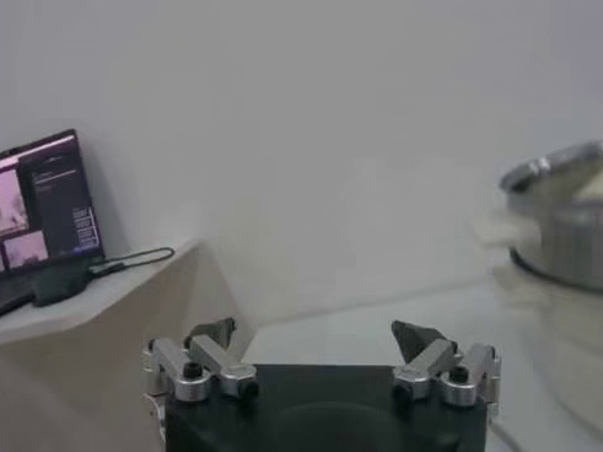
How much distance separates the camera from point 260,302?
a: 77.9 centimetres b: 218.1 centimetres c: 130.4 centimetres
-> a
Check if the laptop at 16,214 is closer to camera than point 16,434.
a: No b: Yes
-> b
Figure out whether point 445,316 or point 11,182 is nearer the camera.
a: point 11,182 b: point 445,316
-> b
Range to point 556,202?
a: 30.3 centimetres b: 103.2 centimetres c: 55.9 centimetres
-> a
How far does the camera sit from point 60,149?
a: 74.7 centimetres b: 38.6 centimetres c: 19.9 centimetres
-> a
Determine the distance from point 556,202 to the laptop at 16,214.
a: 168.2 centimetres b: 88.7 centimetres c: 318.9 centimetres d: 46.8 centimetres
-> b
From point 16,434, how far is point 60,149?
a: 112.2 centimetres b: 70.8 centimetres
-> b
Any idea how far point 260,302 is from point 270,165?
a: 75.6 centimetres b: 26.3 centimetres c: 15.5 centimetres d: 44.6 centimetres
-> b
